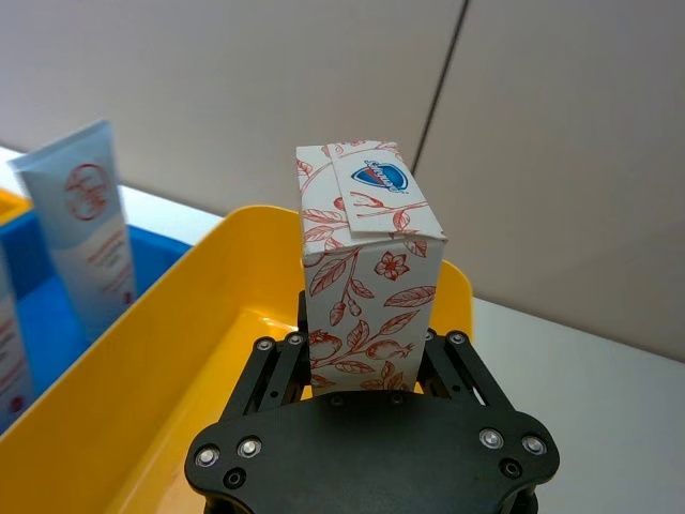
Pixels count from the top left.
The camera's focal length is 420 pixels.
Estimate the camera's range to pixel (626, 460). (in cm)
34.4 cm or so.
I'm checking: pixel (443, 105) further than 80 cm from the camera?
No.
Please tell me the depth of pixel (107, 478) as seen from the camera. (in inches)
Maybe 9.3 in.
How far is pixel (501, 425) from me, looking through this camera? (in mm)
I'd estimate 106 mm.
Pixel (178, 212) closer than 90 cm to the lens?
Yes.
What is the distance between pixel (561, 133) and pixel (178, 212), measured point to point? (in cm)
Looks like 42.5 cm.
